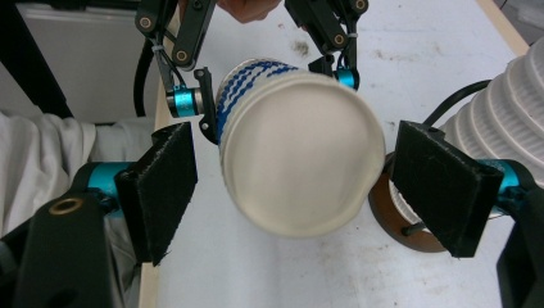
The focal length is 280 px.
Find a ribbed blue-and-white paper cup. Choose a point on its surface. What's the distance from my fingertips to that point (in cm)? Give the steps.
Where the fingertips would meet: at (294, 169), depth ~ 11.2 cm
Ribbed blue-and-white paper cup: at (300, 135), depth ~ 10.8 cm
Ahead = object depth - fingertip depth = 10.8 - 11.2 = -0.4 cm
Right of the fingertips ~ 0.2 cm
Down from the fingertips ~ -1.3 cm
Straight-line distance = sqrt(ahead**2 + right**2 + down**2) = sqrt((-0.4)**2 + 0.2**2 + (-1.3)**2) = 1.4 cm
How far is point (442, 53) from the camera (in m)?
0.411
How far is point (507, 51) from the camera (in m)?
0.429
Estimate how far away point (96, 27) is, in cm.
122.9
